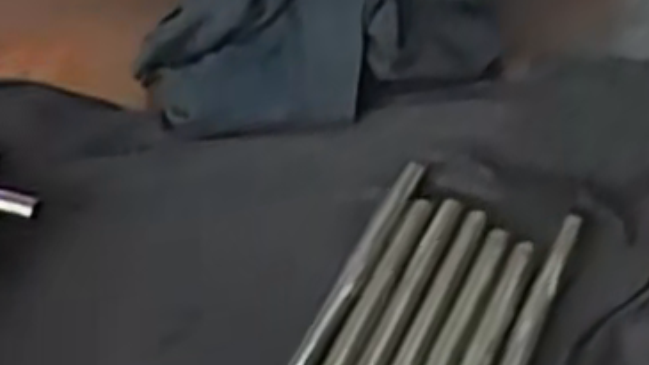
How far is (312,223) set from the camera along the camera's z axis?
61.7 cm

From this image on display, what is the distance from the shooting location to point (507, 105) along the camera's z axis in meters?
0.66

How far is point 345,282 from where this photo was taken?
583 millimetres

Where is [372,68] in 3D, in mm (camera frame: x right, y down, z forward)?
(26, -62, 656)

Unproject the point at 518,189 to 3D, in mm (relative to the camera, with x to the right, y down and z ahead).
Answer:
(100, 4, 619)

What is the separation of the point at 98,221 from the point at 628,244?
10.43 inches

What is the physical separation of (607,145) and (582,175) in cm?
2.7

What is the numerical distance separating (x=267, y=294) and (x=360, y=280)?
0.05 meters

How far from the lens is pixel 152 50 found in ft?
2.15

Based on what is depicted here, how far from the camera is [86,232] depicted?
59.8cm

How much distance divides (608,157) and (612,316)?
105mm

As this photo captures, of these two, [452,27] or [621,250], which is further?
[452,27]

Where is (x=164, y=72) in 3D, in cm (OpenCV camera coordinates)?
(-9.1, -6.2, 67.2)

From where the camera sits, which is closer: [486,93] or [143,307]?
[143,307]

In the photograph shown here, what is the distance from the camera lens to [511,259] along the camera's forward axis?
1.876 ft

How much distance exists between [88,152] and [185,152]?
5.5 cm

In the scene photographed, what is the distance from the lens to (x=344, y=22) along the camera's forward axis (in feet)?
2.18

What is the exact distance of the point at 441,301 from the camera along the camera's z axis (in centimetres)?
55.6

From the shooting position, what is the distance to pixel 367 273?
575 millimetres

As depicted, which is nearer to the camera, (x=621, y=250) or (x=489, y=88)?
(x=621, y=250)

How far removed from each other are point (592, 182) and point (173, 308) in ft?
0.73
